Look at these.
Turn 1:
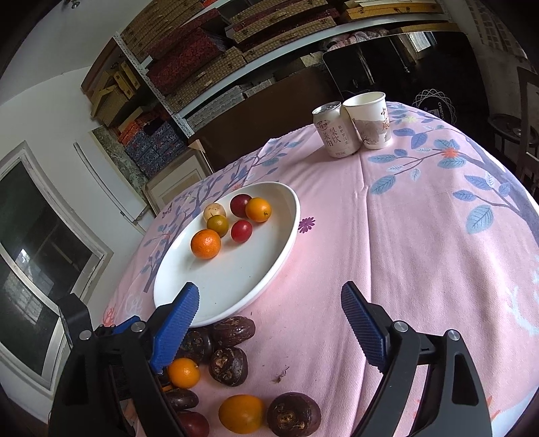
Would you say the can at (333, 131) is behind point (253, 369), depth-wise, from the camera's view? Yep
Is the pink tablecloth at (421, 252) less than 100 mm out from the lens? Nope
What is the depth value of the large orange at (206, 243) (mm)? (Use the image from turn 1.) 288
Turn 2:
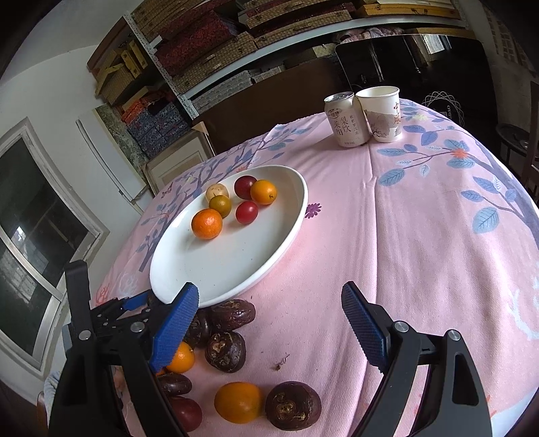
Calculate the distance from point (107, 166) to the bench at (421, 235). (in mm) 1692
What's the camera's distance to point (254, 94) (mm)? 961
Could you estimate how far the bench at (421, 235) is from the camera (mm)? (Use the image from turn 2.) 157
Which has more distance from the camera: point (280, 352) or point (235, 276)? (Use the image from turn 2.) point (235, 276)
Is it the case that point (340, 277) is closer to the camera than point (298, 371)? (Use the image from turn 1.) Nope
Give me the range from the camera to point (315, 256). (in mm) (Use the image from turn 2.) 210
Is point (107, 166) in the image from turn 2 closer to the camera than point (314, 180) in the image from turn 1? Nope
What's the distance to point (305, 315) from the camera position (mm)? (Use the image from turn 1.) 180
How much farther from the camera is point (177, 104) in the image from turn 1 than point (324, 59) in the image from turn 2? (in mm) 250
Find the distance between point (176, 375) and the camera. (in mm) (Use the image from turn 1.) 160
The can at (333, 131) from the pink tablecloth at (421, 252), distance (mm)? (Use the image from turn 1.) 237
